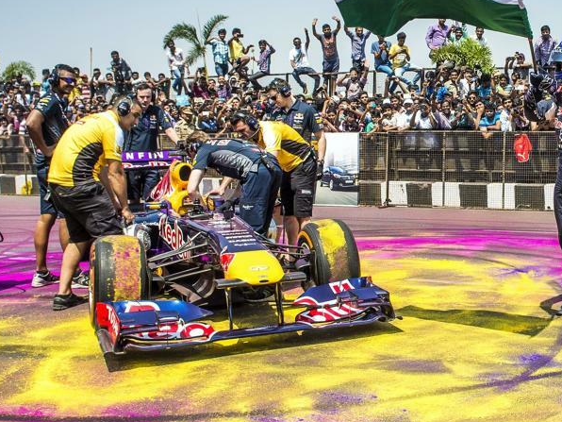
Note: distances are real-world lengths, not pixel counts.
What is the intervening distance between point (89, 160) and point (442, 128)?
10760 millimetres

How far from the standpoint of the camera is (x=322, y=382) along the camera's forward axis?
504 centimetres

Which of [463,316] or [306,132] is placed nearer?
[463,316]

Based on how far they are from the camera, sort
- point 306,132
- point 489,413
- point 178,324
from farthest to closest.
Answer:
point 306,132, point 178,324, point 489,413

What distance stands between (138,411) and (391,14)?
397 cm

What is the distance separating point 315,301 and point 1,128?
18199mm

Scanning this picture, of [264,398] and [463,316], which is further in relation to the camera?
[463,316]

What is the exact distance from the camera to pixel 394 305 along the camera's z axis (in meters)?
7.16

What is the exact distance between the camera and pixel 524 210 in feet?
50.6

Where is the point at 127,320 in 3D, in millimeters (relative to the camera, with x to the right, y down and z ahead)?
(-951, 678, 5389)

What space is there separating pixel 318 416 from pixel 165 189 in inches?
156

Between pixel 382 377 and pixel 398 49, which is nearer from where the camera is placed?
pixel 382 377

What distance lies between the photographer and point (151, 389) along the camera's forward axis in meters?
5.00

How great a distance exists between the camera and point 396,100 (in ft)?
59.4

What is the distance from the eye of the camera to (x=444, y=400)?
4.66 meters

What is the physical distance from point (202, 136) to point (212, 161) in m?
2.07

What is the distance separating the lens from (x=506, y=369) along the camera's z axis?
5.22m

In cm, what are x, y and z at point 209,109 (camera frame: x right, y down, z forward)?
(-173, -247, 2107)

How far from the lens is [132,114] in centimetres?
736

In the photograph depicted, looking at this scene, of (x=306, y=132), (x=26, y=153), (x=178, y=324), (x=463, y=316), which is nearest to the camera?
(x=178, y=324)

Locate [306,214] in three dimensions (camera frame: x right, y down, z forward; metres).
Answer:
(0.27, 0.04, 9.22)

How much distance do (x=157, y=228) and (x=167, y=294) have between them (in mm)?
651

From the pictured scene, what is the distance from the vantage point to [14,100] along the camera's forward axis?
2493cm
